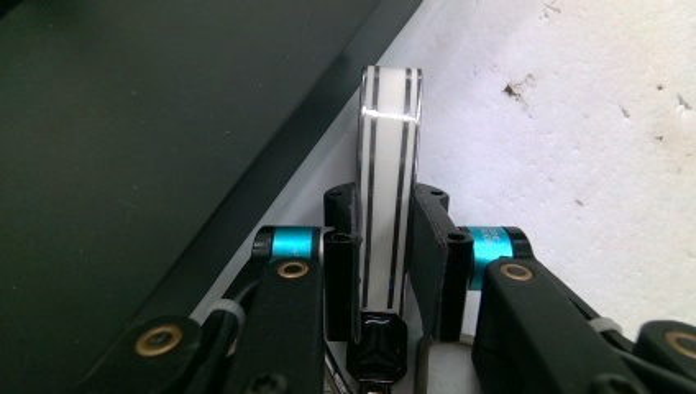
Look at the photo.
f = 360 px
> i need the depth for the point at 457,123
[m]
Estimated at 0.122 m.
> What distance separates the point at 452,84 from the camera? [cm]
12.6 cm from the camera.
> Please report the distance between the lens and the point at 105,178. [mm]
The camera is 117 mm from the point at 105,178.
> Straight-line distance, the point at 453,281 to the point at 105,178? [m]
Somewhere around 0.113 m.
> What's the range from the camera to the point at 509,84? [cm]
Somewhere near 12.6 cm.
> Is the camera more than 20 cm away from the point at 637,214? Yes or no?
No
